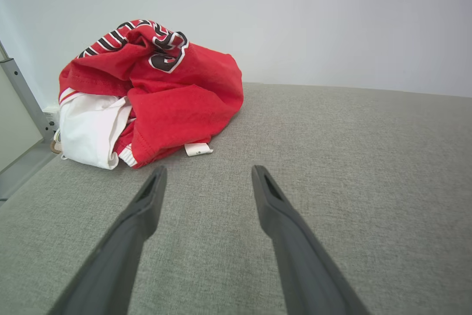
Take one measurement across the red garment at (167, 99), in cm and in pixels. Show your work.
True size ≈ 15.8 cm
Edge pixels: (99, 39), (211, 138)
Apparent size = √((211 - 99)² + (138 - 39)²) = 149 px
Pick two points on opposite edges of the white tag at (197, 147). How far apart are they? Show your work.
True size ≈ 2.5 cm
Edge pixels: (186, 150), (208, 146)
Apparent size = √((208 - 186)² + (150 - 146)²) = 22 px
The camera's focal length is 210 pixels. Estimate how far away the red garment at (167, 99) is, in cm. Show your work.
Depth = focal length × true size / apparent size = 210 × 15.8 / 149 = 22.3 cm
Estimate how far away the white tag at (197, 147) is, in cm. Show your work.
Depth = focal length × true size / apparent size = 210 × 2.5 / 22 = 23.9 cm
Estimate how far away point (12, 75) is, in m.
0.637
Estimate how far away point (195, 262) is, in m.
0.158
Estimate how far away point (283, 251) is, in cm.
7.1
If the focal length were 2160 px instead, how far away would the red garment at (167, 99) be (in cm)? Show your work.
Depth = focal length × true size / apparent size = 2160 × 15.8 / 149 = 229.0 cm
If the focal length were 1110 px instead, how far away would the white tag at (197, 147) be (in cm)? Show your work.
Depth = focal length × true size / apparent size = 1110 × 2.5 / 22 = 126.1 cm
